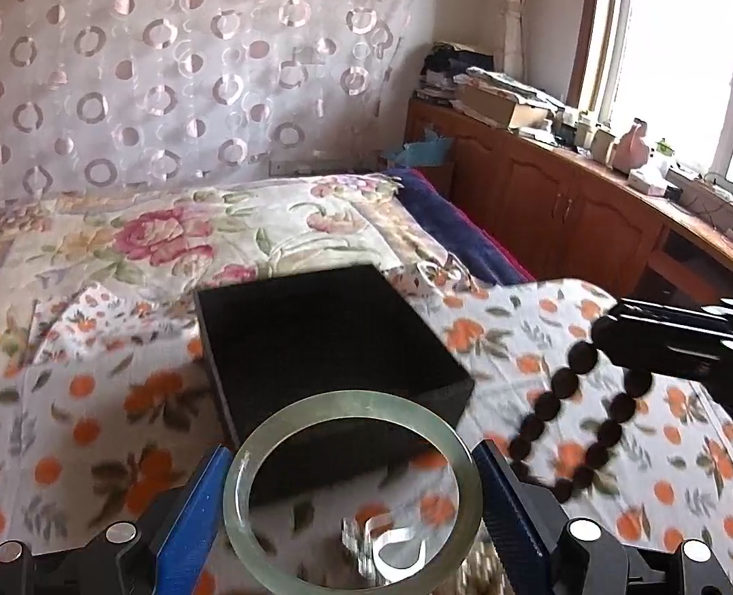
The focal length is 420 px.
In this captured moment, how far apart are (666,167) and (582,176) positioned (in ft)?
1.38

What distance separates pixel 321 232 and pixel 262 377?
82.7 centimetres

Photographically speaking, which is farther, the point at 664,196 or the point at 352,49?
the point at 352,49

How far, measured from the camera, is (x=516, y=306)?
0.38m

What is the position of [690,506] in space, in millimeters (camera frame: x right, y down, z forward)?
(241, 144, 208)

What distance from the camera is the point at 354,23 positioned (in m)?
1.74

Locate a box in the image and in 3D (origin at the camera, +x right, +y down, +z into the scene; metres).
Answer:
(327, 348), at (-0.027, 0.035, 0.288)

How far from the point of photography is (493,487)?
0.09m

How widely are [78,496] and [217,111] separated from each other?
1.93 m

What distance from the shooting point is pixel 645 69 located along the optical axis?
1390 mm

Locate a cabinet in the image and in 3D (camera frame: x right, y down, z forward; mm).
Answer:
(572, 205), at (751, -350, 1379)

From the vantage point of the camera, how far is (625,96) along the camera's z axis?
1543mm

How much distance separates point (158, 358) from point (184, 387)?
0.122 feet

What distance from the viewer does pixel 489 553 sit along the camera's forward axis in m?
0.18

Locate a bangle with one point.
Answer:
(351,504)

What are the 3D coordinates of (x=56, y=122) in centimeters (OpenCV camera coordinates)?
(-136.9, -83.5, 137.9)

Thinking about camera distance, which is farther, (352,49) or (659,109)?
(352,49)

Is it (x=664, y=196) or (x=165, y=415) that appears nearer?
(x=165, y=415)

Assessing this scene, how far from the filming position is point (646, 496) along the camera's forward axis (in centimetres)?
21.8

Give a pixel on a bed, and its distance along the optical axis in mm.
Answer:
(35, 423), 204 mm

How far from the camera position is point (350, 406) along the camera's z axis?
0.13 metres
